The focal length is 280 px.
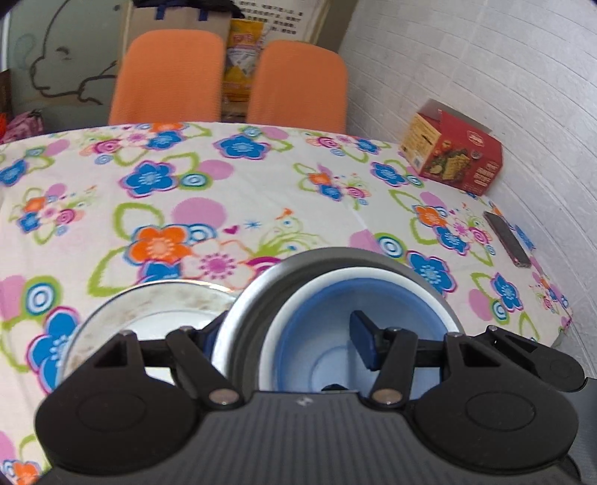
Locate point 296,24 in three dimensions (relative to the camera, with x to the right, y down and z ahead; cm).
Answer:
(-5.8, -107.7, 101.8)

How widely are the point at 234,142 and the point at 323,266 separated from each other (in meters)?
0.367

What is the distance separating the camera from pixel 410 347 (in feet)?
0.282

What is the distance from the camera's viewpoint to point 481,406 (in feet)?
0.159

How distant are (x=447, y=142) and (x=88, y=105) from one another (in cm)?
156.0

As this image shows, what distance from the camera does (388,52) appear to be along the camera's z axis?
868 mm

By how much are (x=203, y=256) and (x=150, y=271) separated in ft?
0.183

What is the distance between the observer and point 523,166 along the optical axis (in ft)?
1.661

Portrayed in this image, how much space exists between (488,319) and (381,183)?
29.0cm

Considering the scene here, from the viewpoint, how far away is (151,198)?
0.291 meters

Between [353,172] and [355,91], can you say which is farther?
[355,91]

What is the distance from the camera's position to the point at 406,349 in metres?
0.085

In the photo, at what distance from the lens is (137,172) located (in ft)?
1.028

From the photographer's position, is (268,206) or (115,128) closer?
(268,206)

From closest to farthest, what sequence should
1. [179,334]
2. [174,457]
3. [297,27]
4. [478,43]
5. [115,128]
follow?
[174,457], [179,334], [115,128], [478,43], [297,27]

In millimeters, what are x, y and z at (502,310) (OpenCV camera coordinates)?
(293, 94, 337)

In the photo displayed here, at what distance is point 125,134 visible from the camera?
368 mm

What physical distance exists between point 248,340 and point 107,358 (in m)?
0.058

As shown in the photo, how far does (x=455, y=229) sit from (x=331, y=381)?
41.1 centimetres

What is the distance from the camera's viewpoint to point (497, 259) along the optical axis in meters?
0.431

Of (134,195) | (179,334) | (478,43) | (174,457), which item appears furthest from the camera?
(478,43)

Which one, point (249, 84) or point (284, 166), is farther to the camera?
point (249, 84)

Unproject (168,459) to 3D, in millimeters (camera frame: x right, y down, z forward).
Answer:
(-26, 40, 36)
